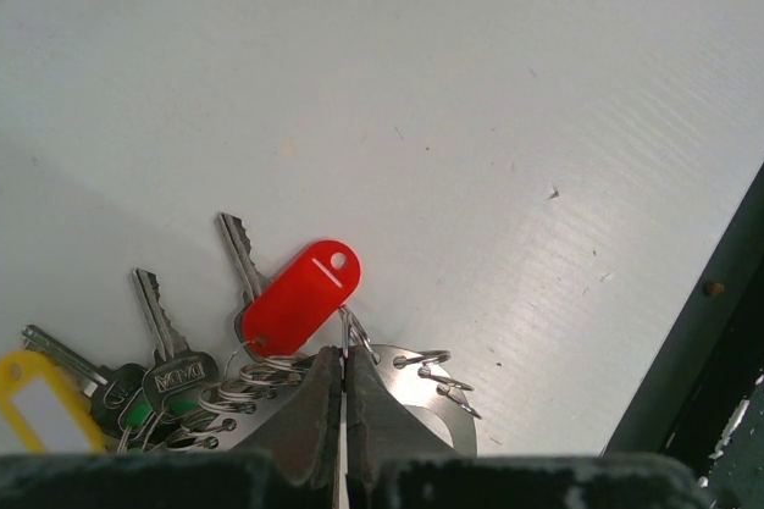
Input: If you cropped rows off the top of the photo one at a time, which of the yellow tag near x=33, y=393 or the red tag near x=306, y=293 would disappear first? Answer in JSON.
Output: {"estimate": "the red tag"}
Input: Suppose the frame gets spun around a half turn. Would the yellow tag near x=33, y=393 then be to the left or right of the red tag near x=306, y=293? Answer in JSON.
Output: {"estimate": "right"}
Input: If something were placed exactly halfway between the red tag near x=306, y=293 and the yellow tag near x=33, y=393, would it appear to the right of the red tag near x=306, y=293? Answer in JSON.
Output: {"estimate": "no"}
